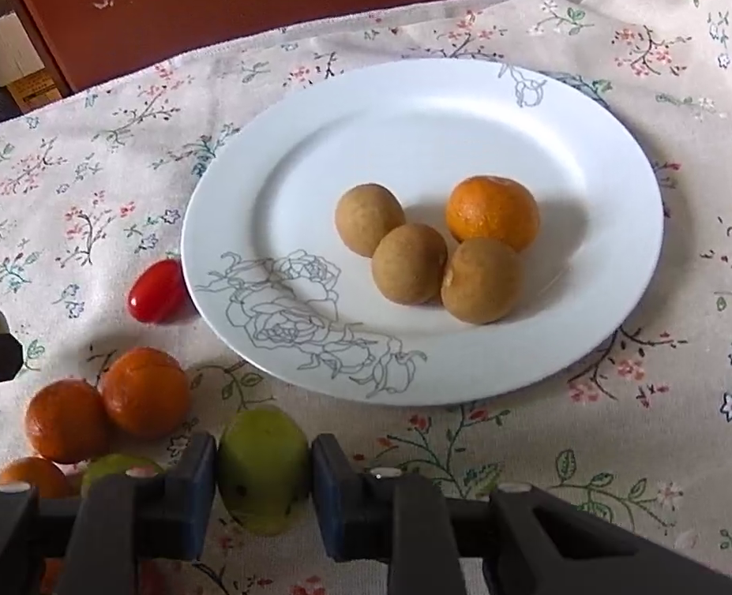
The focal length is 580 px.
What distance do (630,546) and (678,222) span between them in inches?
7.78

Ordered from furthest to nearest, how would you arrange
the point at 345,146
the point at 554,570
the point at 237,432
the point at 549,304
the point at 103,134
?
the point at 103,134 > the point at 345,146 > the point at 549,304 > the point at 237,432 > the point at 554,570

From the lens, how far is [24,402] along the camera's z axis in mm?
223

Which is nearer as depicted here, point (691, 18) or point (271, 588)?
point (271, 588)

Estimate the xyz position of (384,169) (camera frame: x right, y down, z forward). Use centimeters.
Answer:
(1.0, -5.9, 26.9)

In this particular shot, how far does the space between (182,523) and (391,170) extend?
208 mm

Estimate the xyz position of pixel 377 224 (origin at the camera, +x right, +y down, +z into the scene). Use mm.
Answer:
(4, -27, 220)

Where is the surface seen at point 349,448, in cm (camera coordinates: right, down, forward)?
(-0.5, 4.9, 18.6)

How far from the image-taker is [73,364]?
229 mm

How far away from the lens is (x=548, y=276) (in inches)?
8.39

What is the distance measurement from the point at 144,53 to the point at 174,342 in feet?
0.831

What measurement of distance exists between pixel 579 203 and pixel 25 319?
0.264 m

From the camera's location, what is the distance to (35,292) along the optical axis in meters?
0.267

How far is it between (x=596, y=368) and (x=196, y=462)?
13.9cm

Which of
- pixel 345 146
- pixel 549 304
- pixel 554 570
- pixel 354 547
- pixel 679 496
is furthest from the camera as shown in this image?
pixel 345 146

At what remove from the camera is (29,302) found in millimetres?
263

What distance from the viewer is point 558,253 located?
0.726ft

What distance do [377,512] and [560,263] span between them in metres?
0.149

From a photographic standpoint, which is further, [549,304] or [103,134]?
[103,134]

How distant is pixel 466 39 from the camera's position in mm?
343

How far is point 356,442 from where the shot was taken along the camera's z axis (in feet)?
0.614

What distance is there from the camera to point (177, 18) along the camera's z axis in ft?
1.164

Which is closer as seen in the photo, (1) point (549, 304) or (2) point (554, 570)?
(2) point (554, 570)
